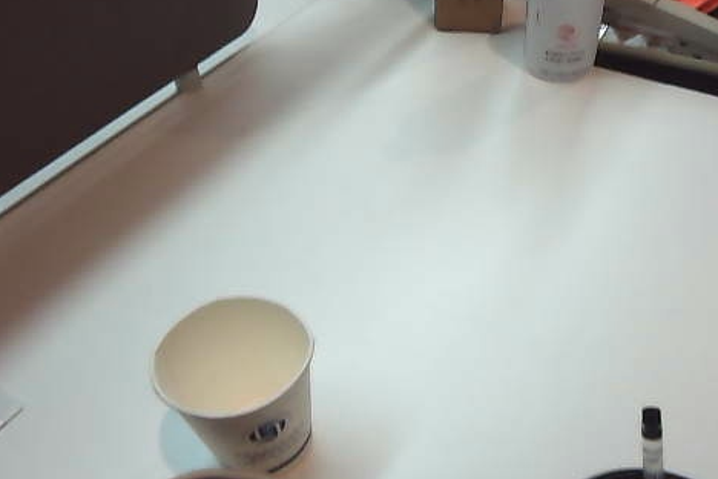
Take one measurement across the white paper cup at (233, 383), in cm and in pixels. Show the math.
Real size ≈ 7.1 cm
Endpoints: (153, 382), (308, 385)
Size in pixels = √((308 - 153)² + (385 - 382)²) = 155 px
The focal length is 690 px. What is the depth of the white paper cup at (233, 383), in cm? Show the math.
Distance = focal length × real size / size in pixels = 690 × 7.1 / 155 = 31.6 cm
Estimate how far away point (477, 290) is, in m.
0.47
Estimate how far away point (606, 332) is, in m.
0.44
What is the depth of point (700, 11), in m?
0.68
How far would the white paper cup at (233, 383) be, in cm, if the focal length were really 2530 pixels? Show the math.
Distance = focal length × real size / size in pixels = 2530 × 7.1 / 155 = 115.9 cm
